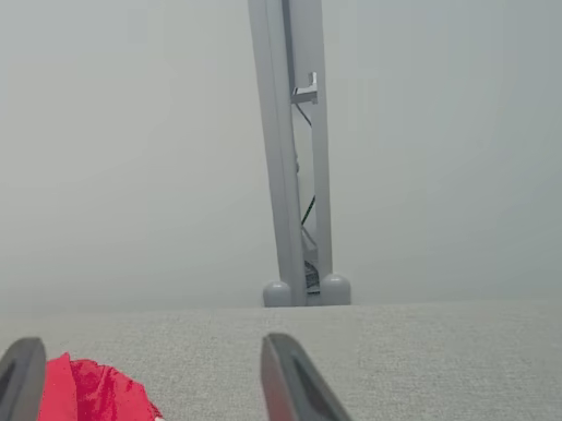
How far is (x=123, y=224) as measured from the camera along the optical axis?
0.727 metres

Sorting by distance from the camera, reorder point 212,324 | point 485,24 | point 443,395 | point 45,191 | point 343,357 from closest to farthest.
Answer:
1. point 443,395
2. point 343,357
3. point 212,324
4. point 485,24
5. point 45,191

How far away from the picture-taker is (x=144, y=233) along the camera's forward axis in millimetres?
732

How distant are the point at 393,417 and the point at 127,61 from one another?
50.7 centimetres

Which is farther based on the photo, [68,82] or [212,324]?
[68,82]

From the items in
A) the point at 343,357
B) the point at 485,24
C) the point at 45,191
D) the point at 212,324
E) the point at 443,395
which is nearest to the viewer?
the point at 443,395

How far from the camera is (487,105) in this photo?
66.1cm

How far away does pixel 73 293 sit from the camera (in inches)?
30.42

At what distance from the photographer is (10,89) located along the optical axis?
66.0cm

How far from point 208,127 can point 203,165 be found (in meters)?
0.048

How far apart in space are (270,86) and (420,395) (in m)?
0.423

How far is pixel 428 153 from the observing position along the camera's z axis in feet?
2.247

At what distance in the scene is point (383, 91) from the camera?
2.175 ft

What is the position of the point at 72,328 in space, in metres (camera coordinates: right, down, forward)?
(-0.183, 0.103, 0.448)

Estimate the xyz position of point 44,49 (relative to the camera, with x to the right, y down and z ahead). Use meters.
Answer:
(-0.283, -0.198, 0.643)

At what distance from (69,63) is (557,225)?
59.9cm

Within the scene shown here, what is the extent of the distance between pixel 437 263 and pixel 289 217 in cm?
19.1

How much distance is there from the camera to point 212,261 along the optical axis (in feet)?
2.445

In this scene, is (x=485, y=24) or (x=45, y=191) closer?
(x=485, y=24)

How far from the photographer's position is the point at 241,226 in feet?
2.379

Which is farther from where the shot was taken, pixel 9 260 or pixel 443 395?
pixel 9 260

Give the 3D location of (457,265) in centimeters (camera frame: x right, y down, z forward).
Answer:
(21.4, 7.2, 73.8)

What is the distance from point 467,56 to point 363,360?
39.0cm
